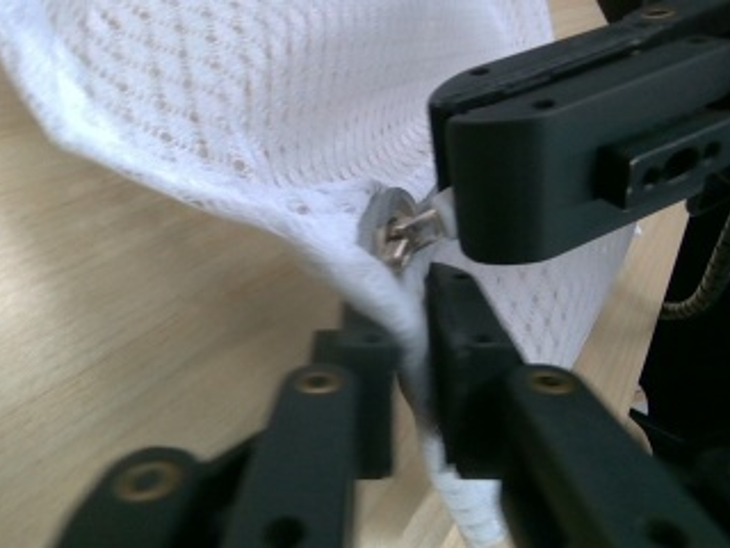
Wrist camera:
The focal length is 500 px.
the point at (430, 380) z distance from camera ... 3.3 in
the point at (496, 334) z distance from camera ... 3.0 in
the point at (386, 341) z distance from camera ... 3.1 in
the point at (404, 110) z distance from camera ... 6.9 in
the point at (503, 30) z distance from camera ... 9.3 in
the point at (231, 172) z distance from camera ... 3.9 in
